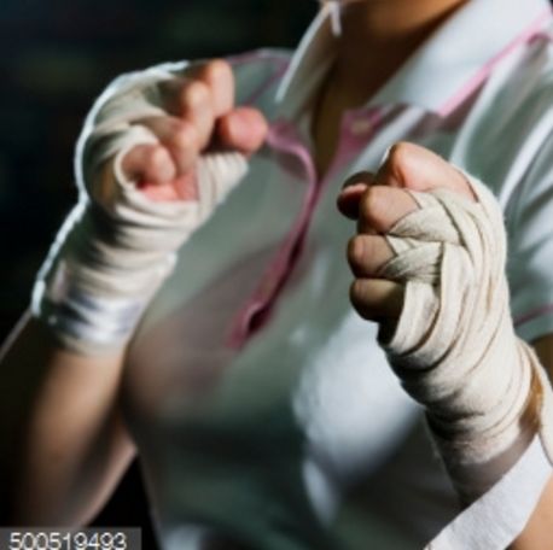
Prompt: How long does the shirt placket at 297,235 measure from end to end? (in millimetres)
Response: Approx. 146 mm.

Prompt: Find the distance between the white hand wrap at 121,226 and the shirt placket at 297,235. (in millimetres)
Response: Approx. 100 mm.

